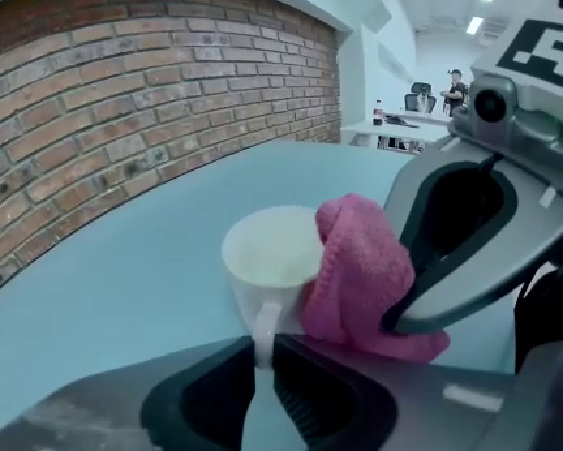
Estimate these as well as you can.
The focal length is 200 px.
Q: What distance separates the spot at pixel (138, 313) from the camera? Round it.
A: 18 centimetres
Q: Is the spot at pixel (85, 274) nearer the camera than the spot at pixel (110, 111), or is it the reverse?
A: the spot at pixel (85, 274)
Q: Tell me: the spot at pixel (329, 128) or the spot at pixel (412, 134), which is nearer the camera?
A: the spot at pixel (412, 134)
Q: please estimate depth for the spot at pixel (134, 343)
Round it.
A: 15 centimetres
Q: Estimate the distance from the camera to the spot at pixel (164, 120). Round it.
A: 49 centimetres
